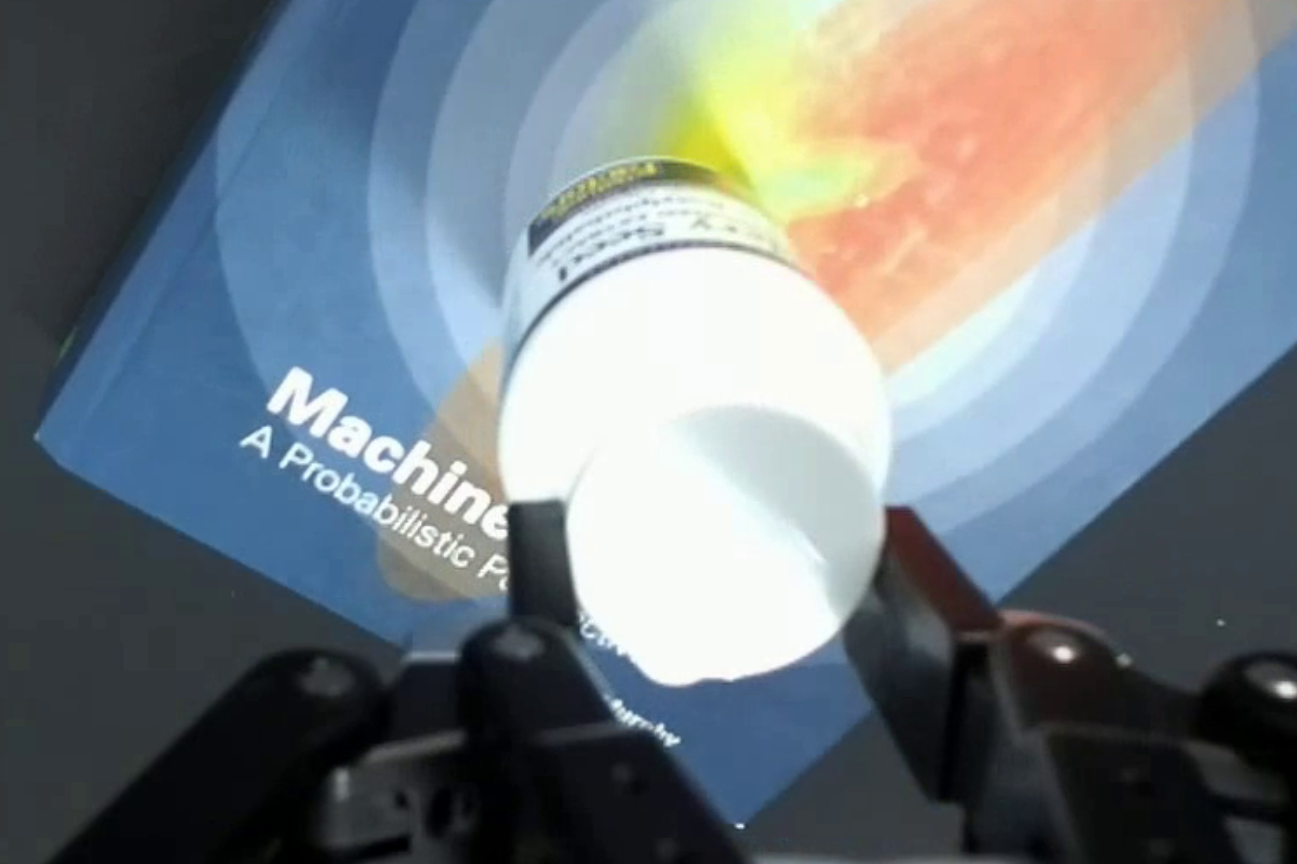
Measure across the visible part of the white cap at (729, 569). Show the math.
Physical size ≈ 3.6 cm
Edge pixels: (711, 408), (741, 677)
Apparent size = √((741 − 711)² + (677 − 408)²) = 271 px
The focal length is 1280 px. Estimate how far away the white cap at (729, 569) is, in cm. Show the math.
Distance = focal length × physical size / apparent size = 1280 × 3.6 / 271 = 17.0 cm
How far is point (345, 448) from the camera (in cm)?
28.3
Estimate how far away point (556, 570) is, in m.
0.146
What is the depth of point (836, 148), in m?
0.247
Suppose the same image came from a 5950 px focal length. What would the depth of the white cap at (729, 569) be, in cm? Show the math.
Distance = focal length × physical size / apparent size = 5950 × 3.6 / 271 = 79.0 cm
